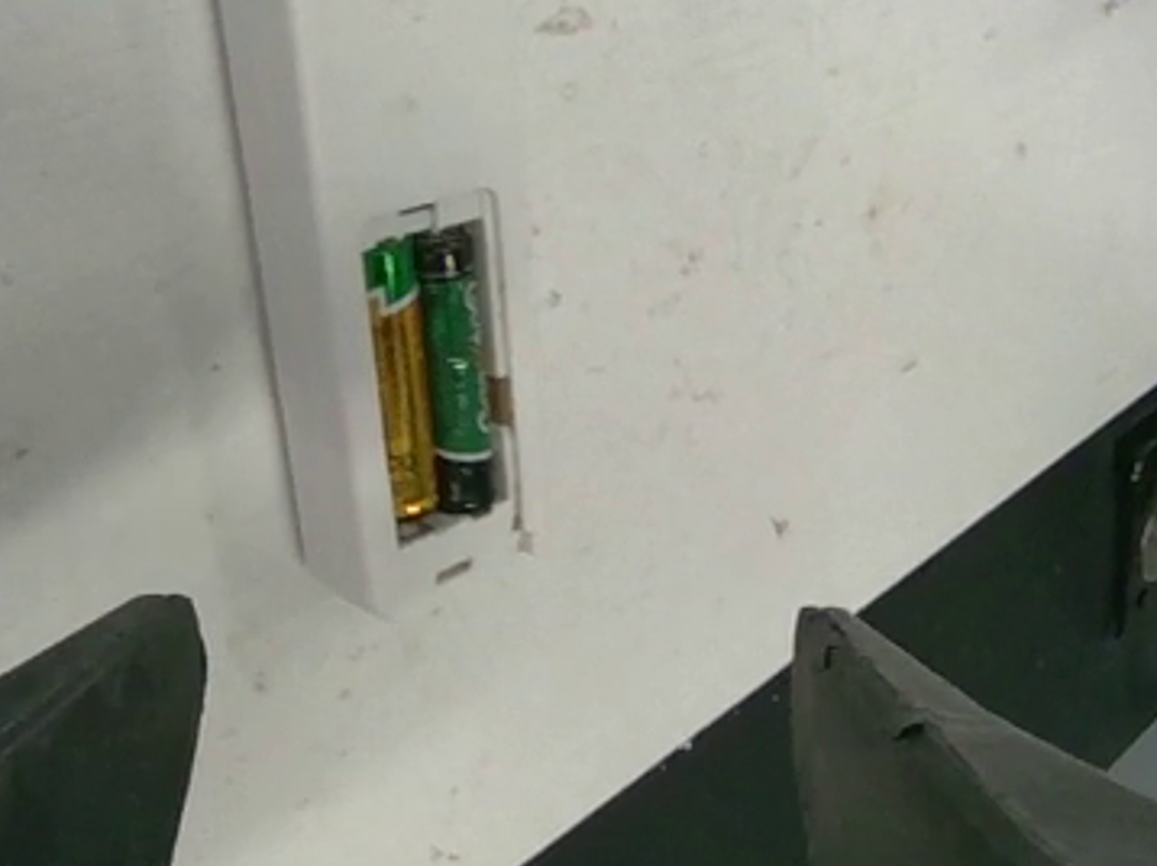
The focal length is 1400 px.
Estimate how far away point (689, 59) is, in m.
0.246
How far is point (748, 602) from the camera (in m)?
0.305
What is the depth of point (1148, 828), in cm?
8.6
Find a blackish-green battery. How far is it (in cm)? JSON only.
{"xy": [450, 269], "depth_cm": 20.1}
